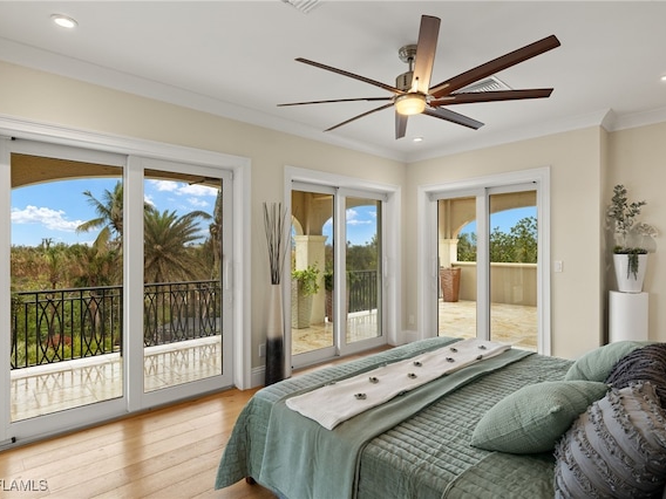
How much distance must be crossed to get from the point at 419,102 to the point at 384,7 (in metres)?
0.54

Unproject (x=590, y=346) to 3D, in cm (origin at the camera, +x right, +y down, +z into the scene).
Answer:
(256, 96, 378)

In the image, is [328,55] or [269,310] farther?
[269,310]

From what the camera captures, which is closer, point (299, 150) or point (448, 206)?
point (299, 150)

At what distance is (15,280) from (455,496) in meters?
3.10

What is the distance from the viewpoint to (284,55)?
8.84 ft

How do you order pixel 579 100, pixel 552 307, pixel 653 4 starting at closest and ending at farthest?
pixel 653 4, pixel 579 100, pixel 552 307

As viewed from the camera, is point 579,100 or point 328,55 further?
point 579,100

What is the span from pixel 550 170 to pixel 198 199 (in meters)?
3.61

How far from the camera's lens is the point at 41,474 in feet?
7.70

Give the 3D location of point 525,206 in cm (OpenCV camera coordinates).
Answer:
(223, -49, 441)

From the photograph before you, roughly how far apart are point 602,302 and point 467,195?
1.91m

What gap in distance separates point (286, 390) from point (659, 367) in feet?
5.62

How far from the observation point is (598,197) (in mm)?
3729

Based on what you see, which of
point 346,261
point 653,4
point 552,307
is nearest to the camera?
point 653,4

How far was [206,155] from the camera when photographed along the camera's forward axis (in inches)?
137

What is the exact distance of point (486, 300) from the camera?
473 centimetres

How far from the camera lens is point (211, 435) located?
2842mm

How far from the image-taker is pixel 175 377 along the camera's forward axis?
3511 mm

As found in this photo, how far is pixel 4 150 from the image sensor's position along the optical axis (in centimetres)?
266

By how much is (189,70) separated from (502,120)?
3.04 m

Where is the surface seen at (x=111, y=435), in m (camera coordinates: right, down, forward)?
(-1.61, 1.36, 2.85)

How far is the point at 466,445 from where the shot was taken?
1.52m
